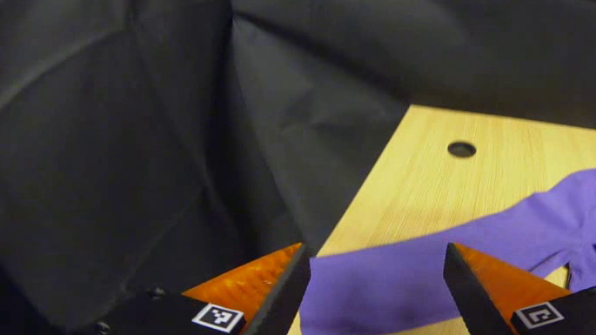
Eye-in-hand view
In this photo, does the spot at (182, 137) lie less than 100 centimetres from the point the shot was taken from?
yes
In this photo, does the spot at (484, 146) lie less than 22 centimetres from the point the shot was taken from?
no
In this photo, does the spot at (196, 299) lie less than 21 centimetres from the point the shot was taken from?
yes
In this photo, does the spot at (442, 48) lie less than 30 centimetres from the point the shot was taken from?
no
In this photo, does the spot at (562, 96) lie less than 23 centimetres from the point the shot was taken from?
no
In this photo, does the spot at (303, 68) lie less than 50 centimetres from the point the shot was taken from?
no
